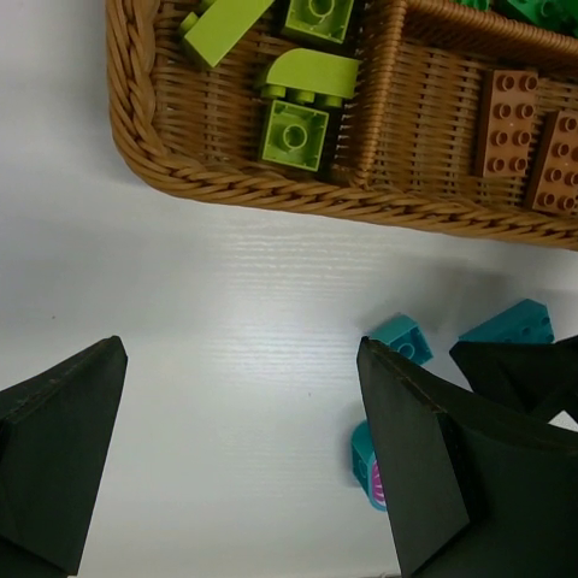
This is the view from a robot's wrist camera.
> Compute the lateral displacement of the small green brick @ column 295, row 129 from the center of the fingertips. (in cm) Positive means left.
-2.7
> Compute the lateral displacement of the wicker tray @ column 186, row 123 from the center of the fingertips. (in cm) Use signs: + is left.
3.4
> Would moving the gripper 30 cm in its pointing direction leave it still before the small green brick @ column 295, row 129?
nope
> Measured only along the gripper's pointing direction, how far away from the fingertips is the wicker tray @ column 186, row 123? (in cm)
15.9
